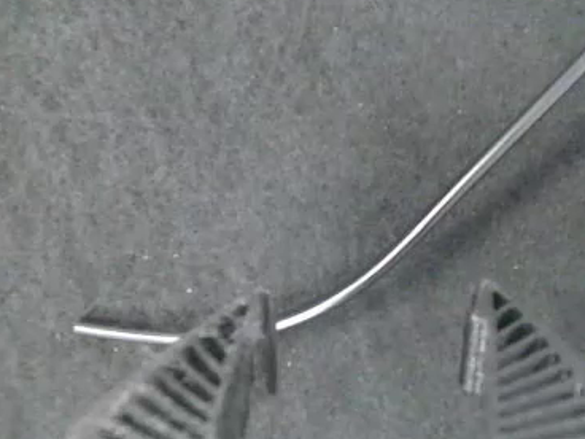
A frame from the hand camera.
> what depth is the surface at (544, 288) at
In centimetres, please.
14.4
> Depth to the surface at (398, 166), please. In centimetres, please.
14.9
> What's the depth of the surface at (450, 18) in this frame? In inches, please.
5.8
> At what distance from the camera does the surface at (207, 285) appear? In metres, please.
0.157
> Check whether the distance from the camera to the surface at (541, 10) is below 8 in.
yes
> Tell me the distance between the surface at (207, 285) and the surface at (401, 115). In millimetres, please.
55
